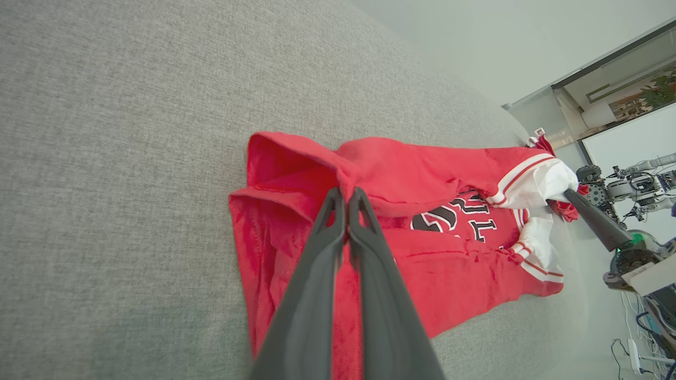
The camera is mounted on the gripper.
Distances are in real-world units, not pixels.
Pixel column 195, row 43 and pixel column 292, row 94 are 7.1 centimetres apart.
Pixel column 610, row 97 and pixel column 193, row 305 are 505.2 centimetres apart.
Pixel column 610, row 97 is at a depth of 328.6 centimetres.
